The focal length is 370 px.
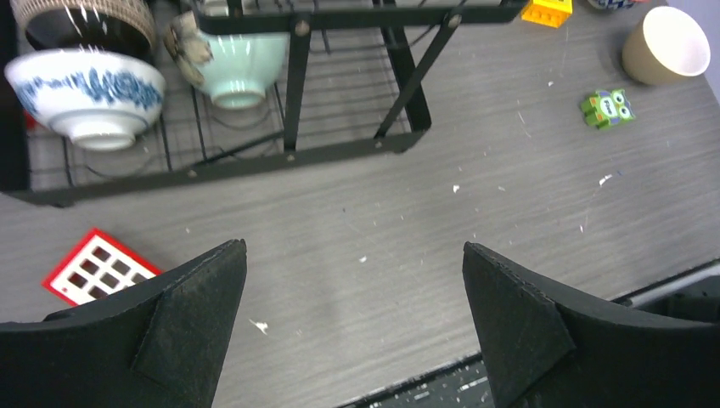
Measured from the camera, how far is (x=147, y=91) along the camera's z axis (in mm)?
329

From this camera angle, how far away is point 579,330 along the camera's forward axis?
7.1cm

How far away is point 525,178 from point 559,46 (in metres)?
0.236

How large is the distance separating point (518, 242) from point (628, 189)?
0.673 ft

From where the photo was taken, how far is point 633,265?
1.609 feet

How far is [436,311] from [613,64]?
488 millimetres

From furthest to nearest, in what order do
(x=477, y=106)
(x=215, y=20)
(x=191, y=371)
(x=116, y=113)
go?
(x=477, y=106) > (x=116, y=113) > (x=215, y=20) > (x=191, y=371)

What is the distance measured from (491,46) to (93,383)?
58.5 centimetres

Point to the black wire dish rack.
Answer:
(295,93)

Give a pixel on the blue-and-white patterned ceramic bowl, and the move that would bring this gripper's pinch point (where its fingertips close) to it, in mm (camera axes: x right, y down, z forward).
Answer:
(85, 89), offset (-219, -112, 143)

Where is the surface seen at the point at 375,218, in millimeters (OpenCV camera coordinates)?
(19, 13, 432)

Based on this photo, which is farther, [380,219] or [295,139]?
[380,219]

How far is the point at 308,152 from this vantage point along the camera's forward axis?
37.5 centimetres

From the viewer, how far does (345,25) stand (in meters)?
0.206

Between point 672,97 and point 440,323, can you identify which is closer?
point 440,323

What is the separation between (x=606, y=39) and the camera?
58.2cm

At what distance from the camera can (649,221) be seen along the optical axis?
51.3 centimetres

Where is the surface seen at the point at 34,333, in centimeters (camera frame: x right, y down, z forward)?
(-4.7, 1.8, 5.3)

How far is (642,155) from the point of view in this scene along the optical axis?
0.539m
